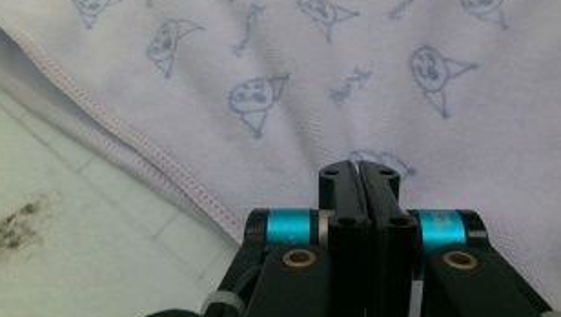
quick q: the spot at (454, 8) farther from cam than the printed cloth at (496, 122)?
yep
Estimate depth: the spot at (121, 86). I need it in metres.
about 0.178 m
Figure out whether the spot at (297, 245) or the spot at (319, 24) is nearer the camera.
the spot at (297, 245)
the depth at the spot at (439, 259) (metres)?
about 0.070 m
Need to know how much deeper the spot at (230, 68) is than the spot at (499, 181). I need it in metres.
about 0.049 m
